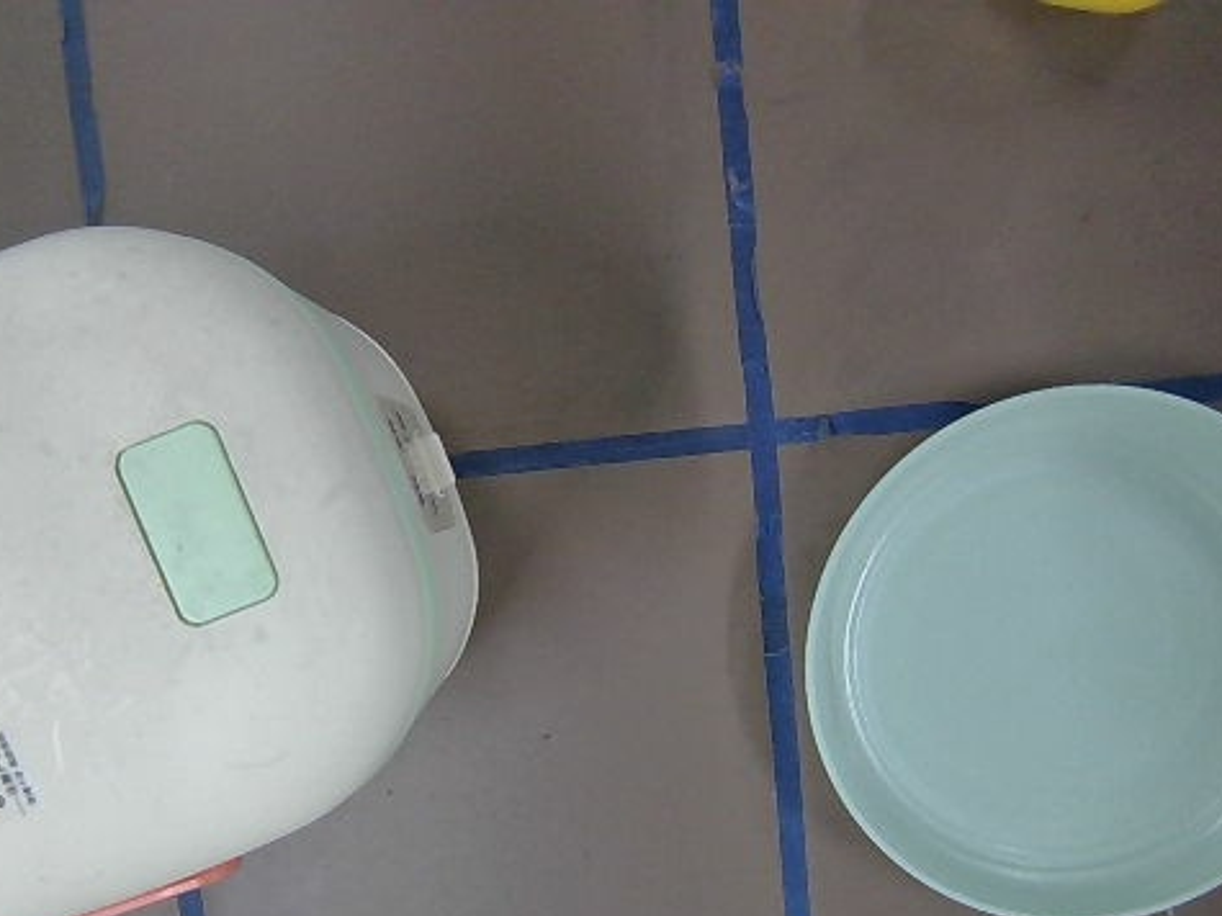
Whats the length of the pale green button
A rough figure will do.
0.04 m.
Work out how far the pale green button is from the camera's viewpoint. A rough figure will do.
0.28 m.
